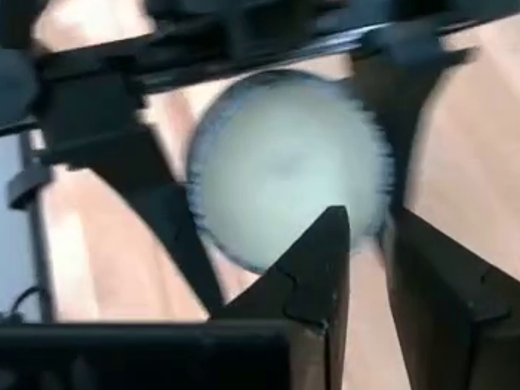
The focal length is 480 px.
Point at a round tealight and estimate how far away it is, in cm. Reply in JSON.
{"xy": [289, 151], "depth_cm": 14.6}
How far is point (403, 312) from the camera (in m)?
0.088
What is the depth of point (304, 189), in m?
0.147
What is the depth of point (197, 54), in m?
0.144
